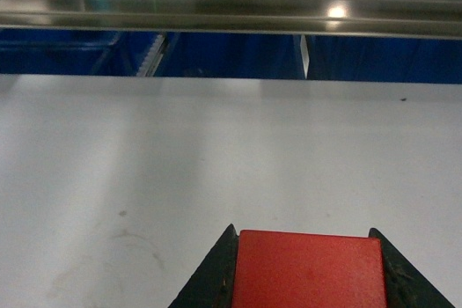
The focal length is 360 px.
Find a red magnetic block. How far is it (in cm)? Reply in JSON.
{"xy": [309, 300], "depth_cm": 7.6}
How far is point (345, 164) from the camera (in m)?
0.334
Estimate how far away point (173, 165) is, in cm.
32.5
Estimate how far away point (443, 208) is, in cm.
30.7
